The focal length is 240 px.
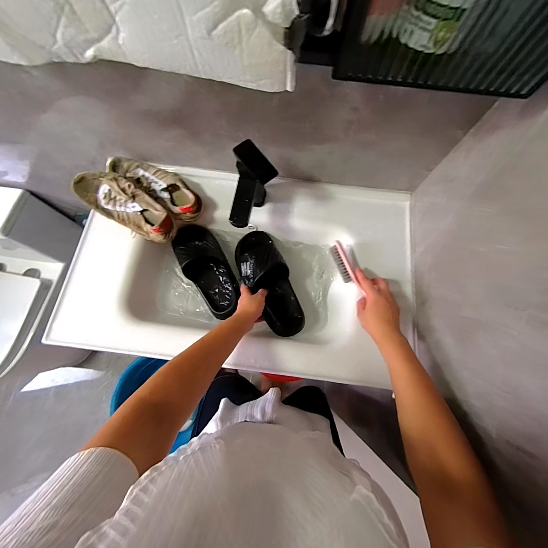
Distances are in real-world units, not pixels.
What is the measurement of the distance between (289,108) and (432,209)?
1.217 feet

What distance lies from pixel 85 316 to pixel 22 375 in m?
1.220

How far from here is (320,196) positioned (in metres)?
0.617

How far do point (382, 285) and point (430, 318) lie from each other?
0.374 ft

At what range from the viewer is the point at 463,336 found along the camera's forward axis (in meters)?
0.400

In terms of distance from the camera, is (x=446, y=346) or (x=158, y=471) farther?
(x=446, y=346)

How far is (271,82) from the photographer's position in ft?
0.919

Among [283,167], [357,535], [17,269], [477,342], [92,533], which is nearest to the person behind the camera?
[92,533]

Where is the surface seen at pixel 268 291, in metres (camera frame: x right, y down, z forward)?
(-0.014, 0.043, 0.593)

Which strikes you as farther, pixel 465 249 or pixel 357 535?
pixel 465 249

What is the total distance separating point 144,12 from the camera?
235 mm

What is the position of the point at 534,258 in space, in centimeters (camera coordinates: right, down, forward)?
(32.8, -1.9, 30.7)

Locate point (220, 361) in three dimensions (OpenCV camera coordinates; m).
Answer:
(-0.093, 0.152, 0.425)

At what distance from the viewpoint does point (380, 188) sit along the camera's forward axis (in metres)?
0.637

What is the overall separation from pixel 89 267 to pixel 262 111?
1.667 feet

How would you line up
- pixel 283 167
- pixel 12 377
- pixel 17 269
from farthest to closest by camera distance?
pixel 12 377
pixel 17 269
pixel 283 167

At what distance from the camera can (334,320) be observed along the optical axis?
0.594 metres

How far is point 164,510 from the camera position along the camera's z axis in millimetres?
186

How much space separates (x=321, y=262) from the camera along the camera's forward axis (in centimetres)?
68.7

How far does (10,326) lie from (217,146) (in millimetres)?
1415

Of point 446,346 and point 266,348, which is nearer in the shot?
point 446,346

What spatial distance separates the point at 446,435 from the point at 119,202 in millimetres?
758

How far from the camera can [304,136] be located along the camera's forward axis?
509mm
